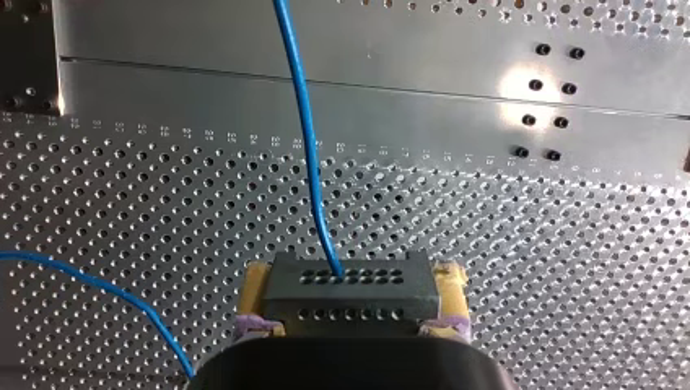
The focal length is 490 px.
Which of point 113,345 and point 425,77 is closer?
point 425,77

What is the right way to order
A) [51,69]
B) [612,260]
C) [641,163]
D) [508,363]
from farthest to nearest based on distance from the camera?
[508,363]
[612,260]
[641,163]
[51,69]

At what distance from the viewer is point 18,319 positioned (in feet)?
1.64

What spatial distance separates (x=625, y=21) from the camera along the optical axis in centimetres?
41.9

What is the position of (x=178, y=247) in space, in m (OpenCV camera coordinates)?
(-0.166, 0.038, 0.481)

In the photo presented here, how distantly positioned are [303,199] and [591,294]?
0.31 m

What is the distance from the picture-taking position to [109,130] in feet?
1.45

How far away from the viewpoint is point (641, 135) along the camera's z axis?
0.45 m

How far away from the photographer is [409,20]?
41.7cm

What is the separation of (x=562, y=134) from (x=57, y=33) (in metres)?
0.45

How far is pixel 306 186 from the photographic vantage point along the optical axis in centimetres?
46.0

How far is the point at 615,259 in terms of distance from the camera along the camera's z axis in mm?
489

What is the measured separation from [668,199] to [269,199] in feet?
1.25

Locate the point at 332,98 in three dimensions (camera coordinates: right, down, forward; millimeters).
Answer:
(-13, -99, 436)

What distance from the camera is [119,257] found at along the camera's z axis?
1.576 ft

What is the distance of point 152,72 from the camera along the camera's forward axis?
428 millimetres

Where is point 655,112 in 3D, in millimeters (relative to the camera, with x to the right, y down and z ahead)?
(278, -87, 444)

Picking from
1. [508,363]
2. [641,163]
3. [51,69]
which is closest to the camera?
[51,69]

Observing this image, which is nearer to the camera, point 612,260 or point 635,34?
point 635,34

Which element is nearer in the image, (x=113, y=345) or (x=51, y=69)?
(x=51, y=69)

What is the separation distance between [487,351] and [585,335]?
0.337ft

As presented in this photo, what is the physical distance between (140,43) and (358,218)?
246 millimetres

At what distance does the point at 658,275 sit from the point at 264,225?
1.297 feet
